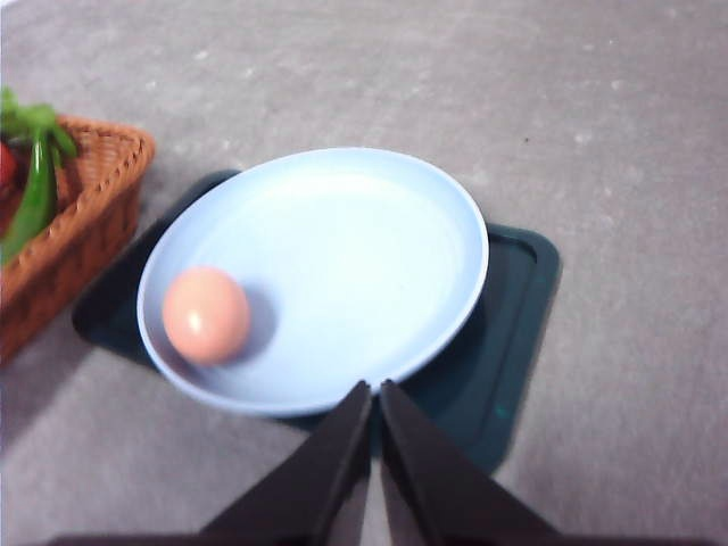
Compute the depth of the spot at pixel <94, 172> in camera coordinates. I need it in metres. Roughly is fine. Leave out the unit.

0.36

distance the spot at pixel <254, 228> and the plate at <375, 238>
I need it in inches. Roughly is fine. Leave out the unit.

3

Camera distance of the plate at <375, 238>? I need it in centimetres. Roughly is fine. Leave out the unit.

33

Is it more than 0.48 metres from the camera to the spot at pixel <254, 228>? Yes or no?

no

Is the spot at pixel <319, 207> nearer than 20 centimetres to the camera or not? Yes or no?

no

